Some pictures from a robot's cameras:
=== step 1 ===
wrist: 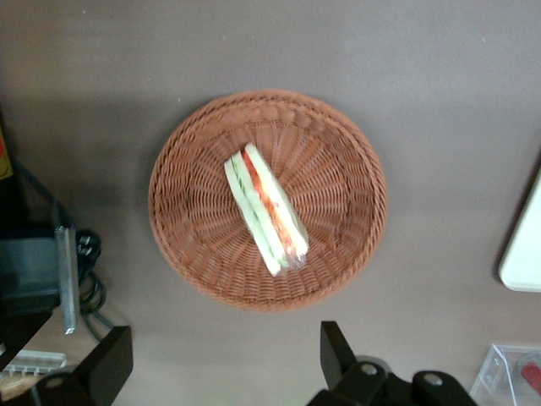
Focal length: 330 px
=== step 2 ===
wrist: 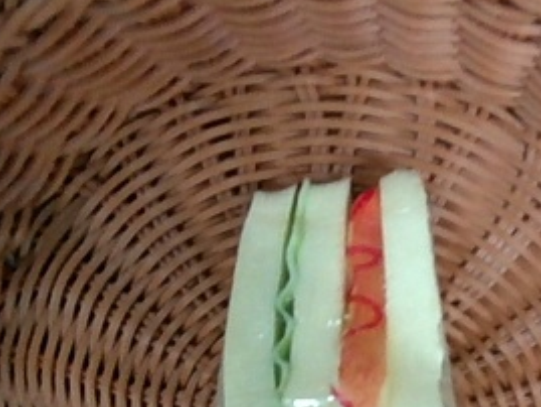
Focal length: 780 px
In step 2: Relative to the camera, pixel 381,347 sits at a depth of 16.7 centimetres.
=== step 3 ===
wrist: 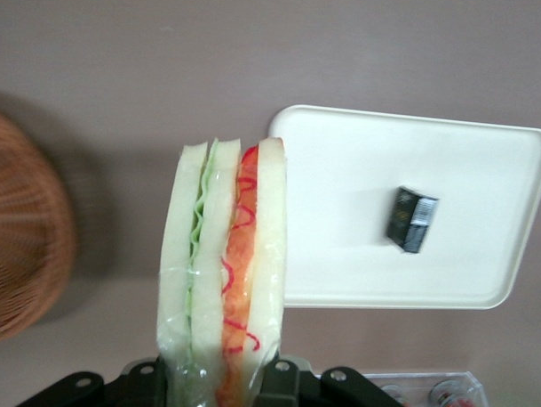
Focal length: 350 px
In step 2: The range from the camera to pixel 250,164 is 22.6 centimetres.
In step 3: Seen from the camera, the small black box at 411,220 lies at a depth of 40.7 centimetres.
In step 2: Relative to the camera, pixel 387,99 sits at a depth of 21.5 centimetres.
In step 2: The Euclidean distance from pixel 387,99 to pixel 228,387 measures 8.9 centimetres.
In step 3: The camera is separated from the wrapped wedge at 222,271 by 12.5 centimetres.
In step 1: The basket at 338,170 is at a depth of 43.0 centimetres.
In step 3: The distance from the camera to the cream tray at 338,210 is 45.2 centimetres.
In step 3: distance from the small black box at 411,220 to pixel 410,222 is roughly 0.3 centimetres
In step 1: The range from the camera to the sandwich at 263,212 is 36.0 centimetres.
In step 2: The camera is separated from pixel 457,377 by 21.9 centimetres.
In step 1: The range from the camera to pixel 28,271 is 41.3 centimetres.
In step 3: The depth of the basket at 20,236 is 40.0 centimetres.
